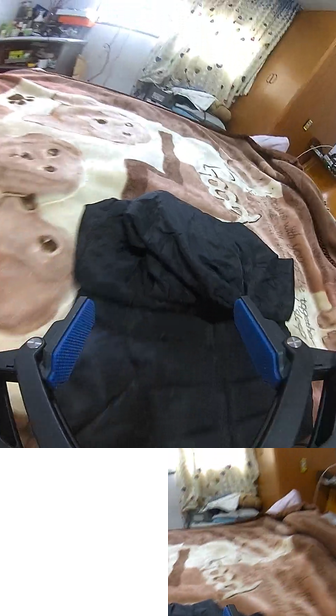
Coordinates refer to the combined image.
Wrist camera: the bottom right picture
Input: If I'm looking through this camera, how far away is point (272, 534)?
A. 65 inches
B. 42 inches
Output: B
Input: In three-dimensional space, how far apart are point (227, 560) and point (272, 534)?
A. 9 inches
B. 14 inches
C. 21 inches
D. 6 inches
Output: B
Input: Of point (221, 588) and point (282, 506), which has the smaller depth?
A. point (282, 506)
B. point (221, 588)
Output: B
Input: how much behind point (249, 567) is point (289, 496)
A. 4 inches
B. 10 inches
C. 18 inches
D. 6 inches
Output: C
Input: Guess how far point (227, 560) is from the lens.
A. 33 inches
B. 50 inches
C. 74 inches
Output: A
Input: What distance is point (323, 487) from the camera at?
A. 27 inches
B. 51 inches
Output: B
